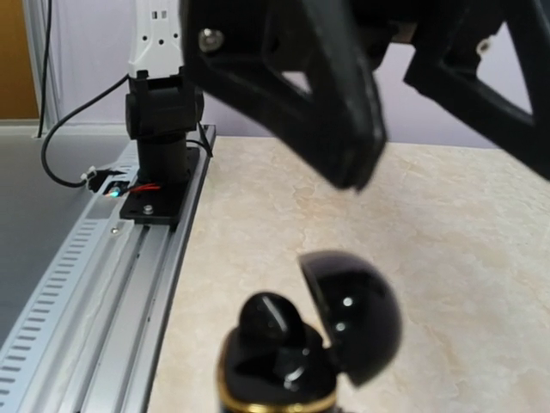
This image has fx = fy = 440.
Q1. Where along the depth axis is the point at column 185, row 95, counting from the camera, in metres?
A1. 0.473 m

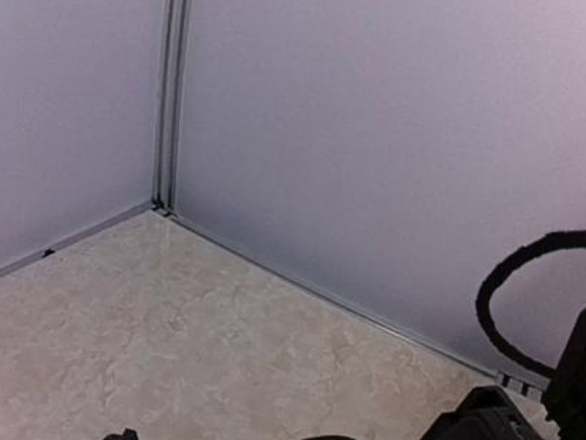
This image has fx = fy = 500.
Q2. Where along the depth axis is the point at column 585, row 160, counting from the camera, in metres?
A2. 0.514 m

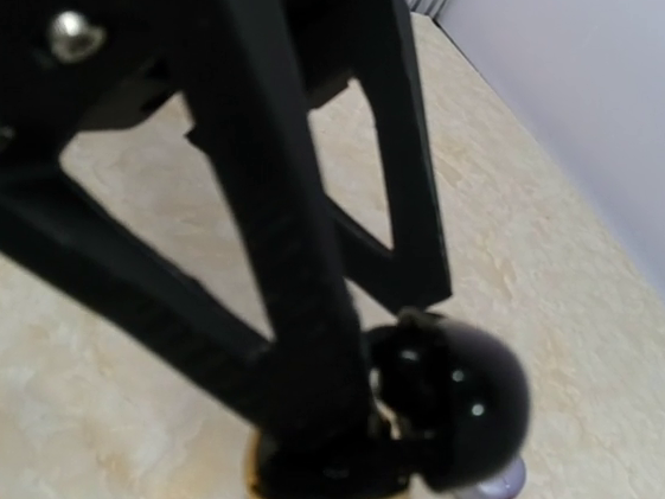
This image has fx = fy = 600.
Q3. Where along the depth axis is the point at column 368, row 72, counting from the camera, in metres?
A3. 0.138 m

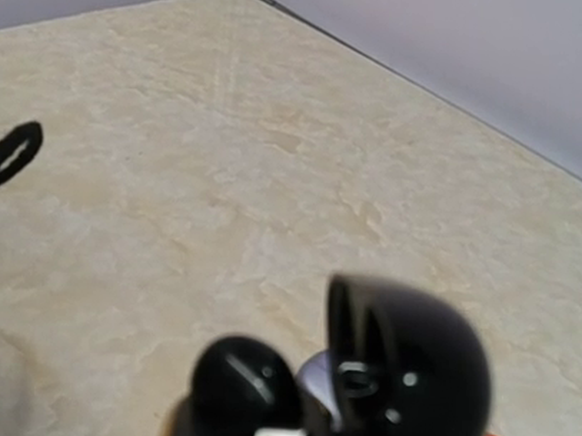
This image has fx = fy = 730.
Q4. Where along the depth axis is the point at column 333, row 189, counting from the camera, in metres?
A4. 0.555 m

